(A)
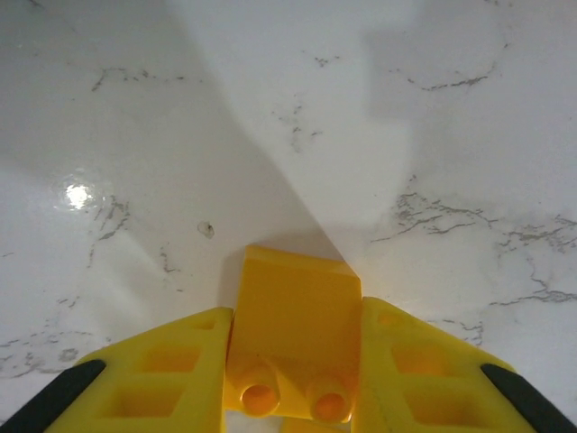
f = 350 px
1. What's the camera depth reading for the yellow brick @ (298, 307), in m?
0.086
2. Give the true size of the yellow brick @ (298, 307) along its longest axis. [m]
0.040
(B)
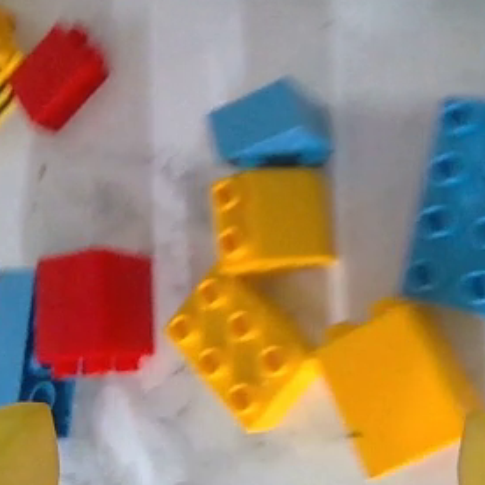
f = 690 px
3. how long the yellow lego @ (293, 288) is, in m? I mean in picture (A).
0.040
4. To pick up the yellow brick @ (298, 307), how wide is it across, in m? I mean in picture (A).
0.028
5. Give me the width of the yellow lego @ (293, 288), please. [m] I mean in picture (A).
0.028
